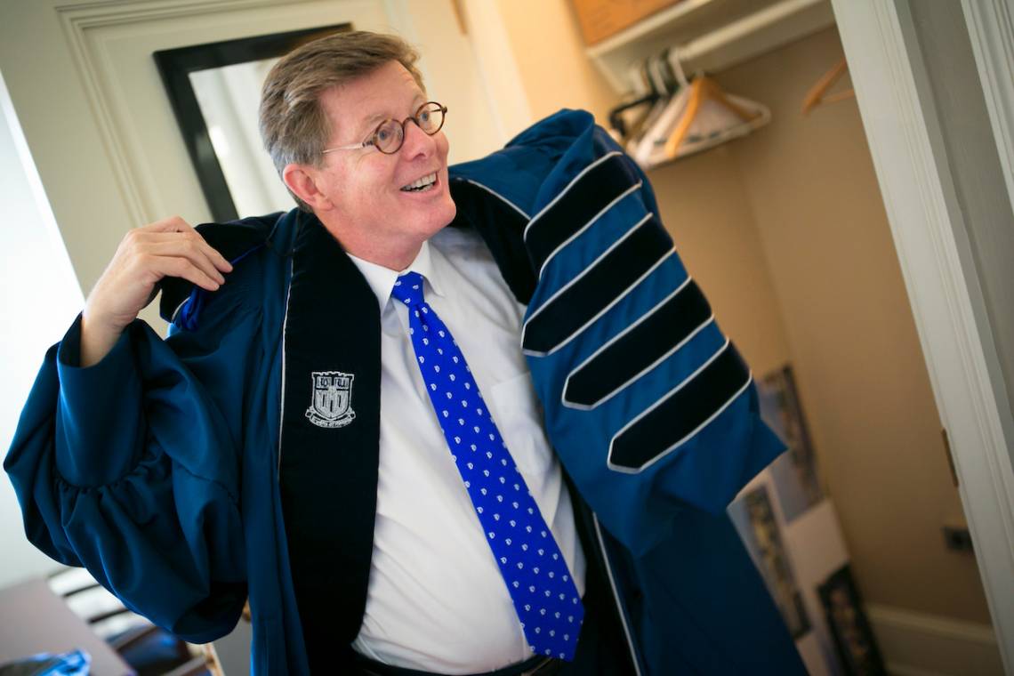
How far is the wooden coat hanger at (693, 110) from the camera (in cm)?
197.8
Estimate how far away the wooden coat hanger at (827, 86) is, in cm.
176.8
